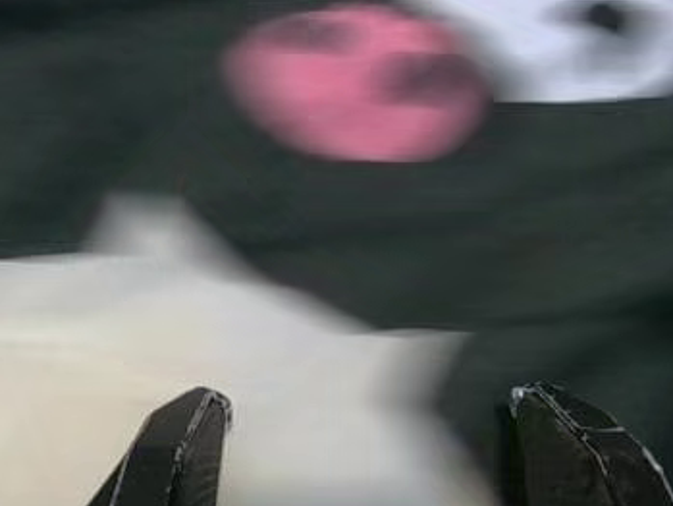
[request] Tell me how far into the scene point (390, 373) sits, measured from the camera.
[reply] 12.3 cm.
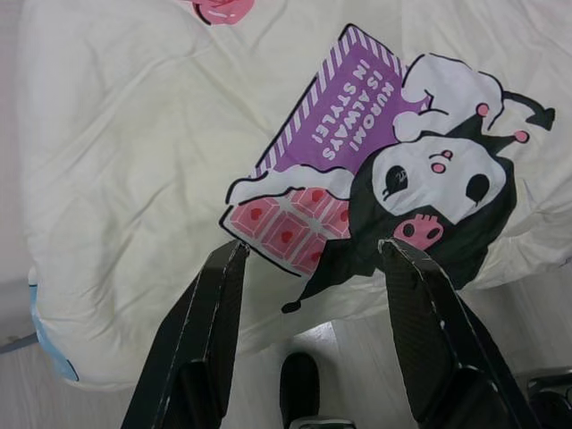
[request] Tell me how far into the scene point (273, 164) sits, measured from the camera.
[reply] 25.2 cm.
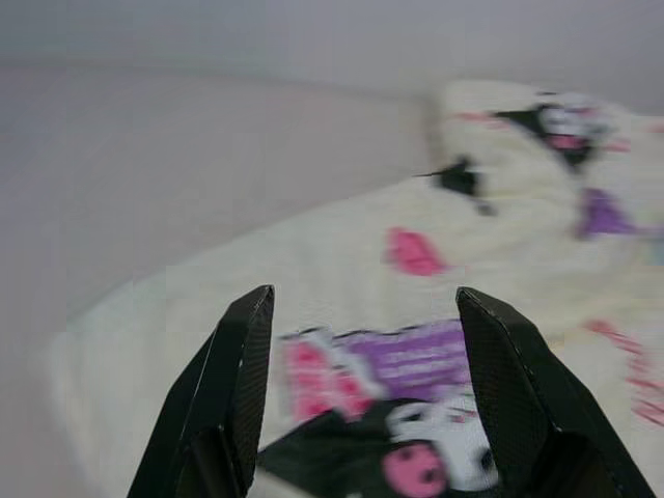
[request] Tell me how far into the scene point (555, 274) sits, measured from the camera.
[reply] 47.0 cm.
